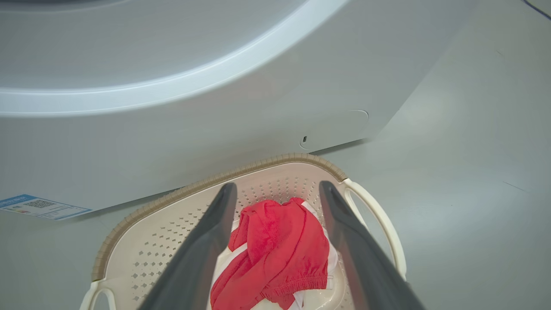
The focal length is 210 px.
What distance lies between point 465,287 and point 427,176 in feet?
0.691

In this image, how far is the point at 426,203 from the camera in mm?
407

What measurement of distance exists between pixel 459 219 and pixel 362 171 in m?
0.226

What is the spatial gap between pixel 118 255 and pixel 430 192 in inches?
20.29

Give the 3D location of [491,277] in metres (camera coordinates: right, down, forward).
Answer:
(0.410, 0.217, 0.377)

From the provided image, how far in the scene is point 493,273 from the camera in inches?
15.01

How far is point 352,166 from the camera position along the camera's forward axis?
398 mm

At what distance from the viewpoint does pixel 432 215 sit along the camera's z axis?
0.400m

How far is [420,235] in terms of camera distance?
0.381 metres

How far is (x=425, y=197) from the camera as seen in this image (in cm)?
41.1

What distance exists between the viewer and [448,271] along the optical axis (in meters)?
0.368

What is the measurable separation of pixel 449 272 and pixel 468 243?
0.080 meters

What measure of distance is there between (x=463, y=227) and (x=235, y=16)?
1.744 ft

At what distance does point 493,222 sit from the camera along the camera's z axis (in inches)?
16.54

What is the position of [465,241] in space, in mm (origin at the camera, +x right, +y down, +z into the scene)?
(369, 150, 395)

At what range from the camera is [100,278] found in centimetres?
19.0

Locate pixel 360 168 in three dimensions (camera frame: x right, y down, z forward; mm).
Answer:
(161, 9, 400)

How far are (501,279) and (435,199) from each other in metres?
0.194
